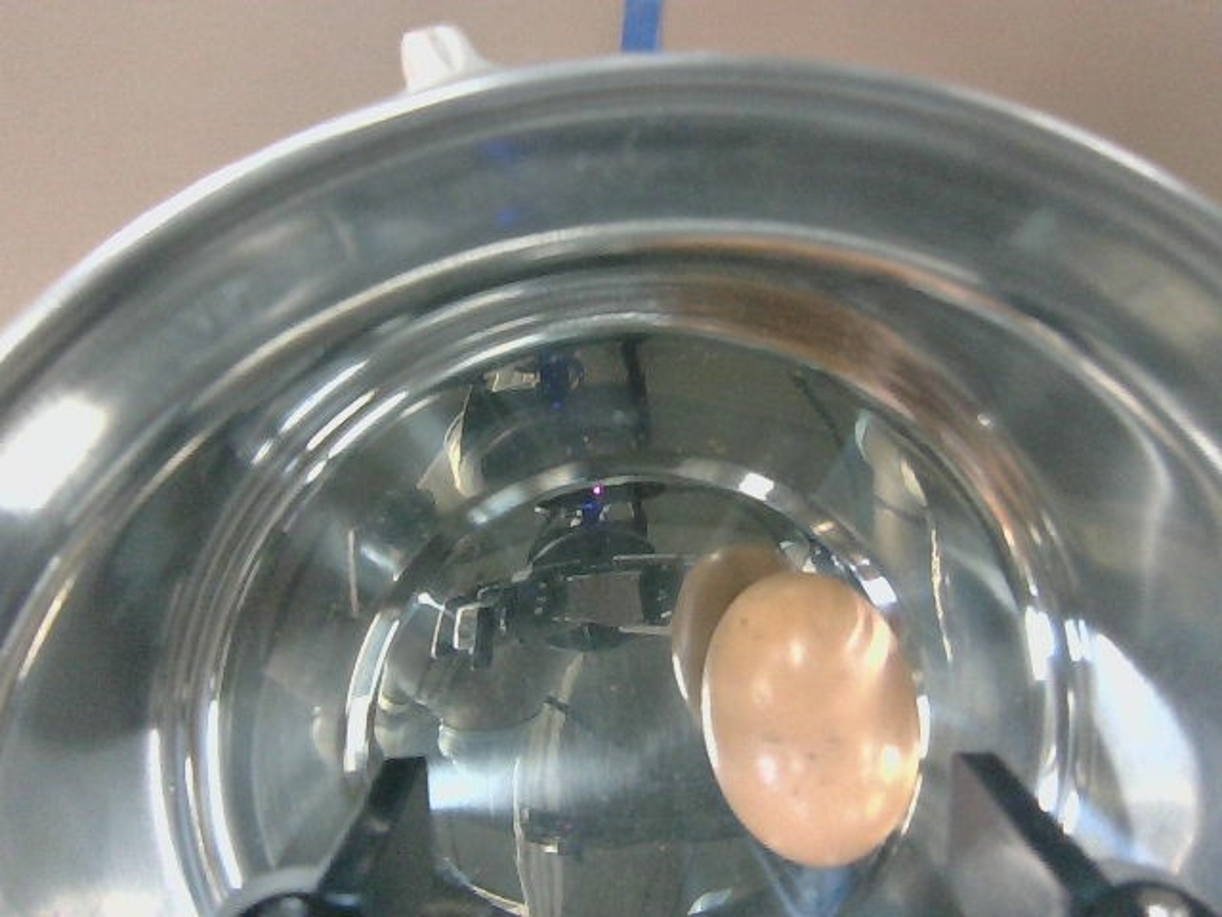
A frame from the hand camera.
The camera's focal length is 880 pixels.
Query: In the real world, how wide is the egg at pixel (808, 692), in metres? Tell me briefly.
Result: The span of the egg at pixel (808, 692) from edge to edge is 0.042m.
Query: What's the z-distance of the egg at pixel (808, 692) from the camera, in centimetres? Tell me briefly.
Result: The estimated depth of the egg at pixel (808, 692) from the camera is 16.6cm.
